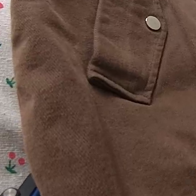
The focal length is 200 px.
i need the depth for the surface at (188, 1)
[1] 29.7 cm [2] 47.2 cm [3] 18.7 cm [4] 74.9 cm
3
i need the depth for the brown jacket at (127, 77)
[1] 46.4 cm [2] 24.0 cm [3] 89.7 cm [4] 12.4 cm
4
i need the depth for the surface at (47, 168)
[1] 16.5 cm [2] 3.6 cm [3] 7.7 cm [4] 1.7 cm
3
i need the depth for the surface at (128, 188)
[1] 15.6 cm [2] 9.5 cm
2
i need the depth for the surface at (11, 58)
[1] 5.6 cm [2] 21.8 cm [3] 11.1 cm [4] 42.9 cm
3
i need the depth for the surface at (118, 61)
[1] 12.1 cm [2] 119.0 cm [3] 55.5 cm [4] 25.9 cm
1
